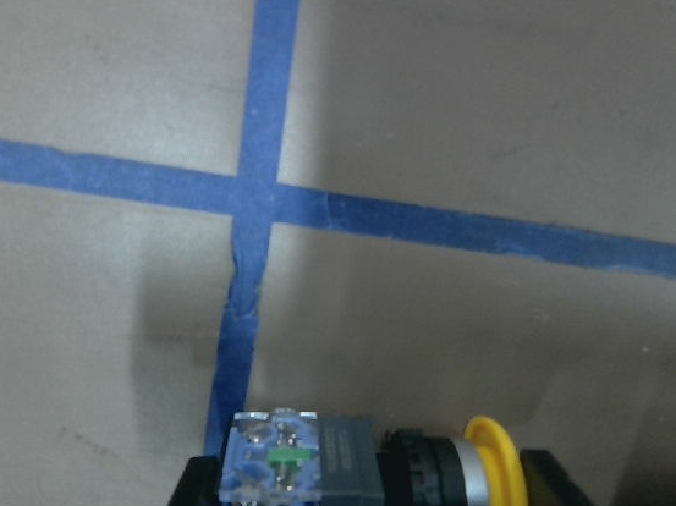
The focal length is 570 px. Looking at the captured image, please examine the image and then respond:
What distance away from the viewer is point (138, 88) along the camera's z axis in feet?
0.437

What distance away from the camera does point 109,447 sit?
158mm

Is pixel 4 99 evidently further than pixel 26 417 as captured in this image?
No

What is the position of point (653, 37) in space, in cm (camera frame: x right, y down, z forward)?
(7.7, -5.3, 14.2)

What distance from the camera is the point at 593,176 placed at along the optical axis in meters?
0.150

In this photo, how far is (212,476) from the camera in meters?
0.137

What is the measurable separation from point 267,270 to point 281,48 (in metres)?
0.055

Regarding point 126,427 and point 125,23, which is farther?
point 126,427

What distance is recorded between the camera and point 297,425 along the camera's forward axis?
0.467ft

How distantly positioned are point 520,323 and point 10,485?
153mm

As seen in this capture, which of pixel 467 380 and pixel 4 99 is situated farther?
pixel 467 380

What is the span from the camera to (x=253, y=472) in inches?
4.98

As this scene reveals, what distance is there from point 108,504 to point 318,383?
7.3 centimetres

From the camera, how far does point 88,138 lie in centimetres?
13.5

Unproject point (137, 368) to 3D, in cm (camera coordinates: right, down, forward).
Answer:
(-5.5, 3.1, 15.2)

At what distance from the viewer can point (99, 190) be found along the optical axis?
138 mm

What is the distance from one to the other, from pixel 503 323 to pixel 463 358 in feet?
0.048

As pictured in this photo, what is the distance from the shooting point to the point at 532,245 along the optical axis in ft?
0.504

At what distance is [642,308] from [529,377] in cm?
3.7

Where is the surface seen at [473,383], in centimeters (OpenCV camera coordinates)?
(3.9, 3.8, 16.3)
